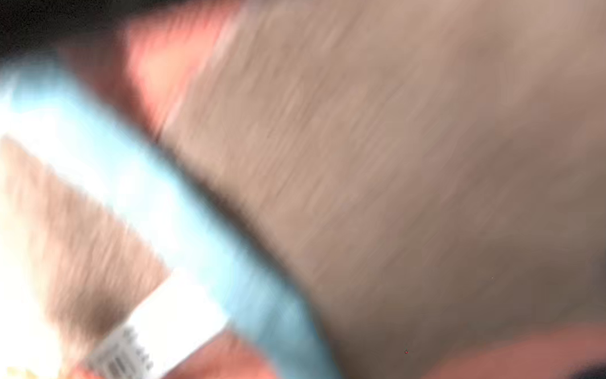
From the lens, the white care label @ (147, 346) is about 0.099 metres away.
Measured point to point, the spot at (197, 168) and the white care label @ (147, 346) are 0.052 metres apart.
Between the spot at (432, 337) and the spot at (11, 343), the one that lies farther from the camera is the spot at (11, 343).
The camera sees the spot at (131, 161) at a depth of 0.086 metres.
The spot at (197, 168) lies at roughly 0.082 metres from the camera.
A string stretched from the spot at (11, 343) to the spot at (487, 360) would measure 0.150 metres.
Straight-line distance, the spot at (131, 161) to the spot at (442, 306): 0.071 metres.
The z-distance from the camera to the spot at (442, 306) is 0.076 metres.
